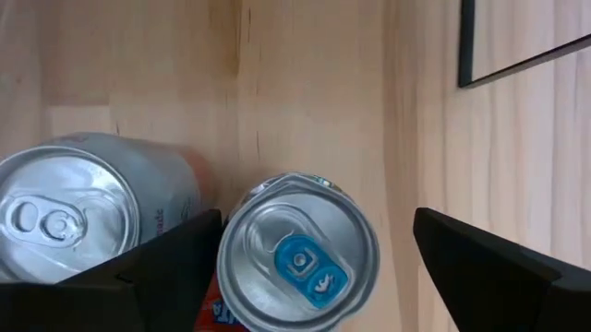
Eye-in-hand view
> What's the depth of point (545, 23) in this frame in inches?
9.4 inches.
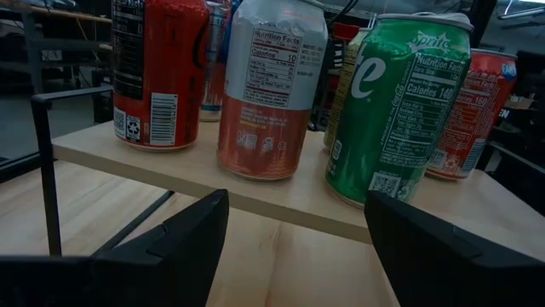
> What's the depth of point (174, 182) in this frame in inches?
7.8 inches.
